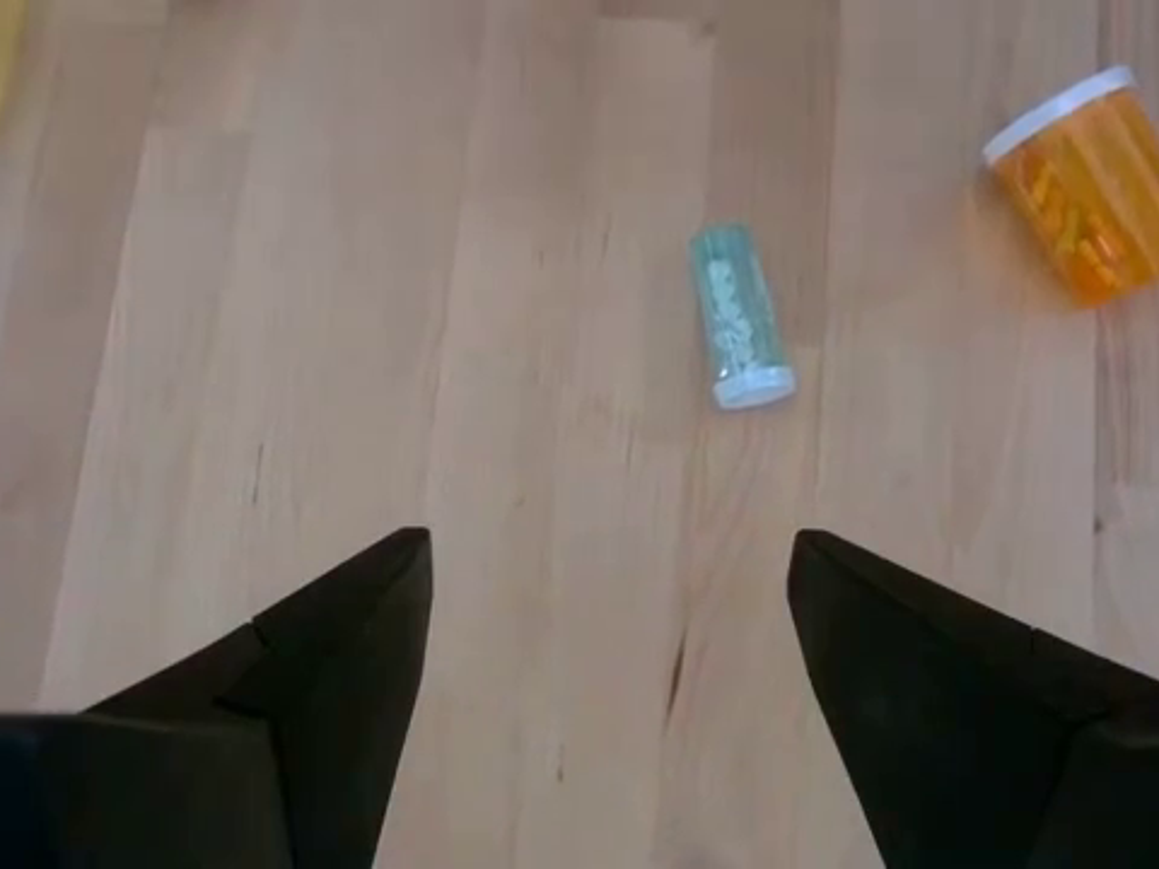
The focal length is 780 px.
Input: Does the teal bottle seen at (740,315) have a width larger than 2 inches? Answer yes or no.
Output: no
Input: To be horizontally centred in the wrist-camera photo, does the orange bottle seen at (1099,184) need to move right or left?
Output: left
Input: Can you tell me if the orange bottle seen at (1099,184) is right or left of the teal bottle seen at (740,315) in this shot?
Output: right
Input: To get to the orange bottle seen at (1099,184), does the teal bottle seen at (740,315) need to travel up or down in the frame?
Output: up
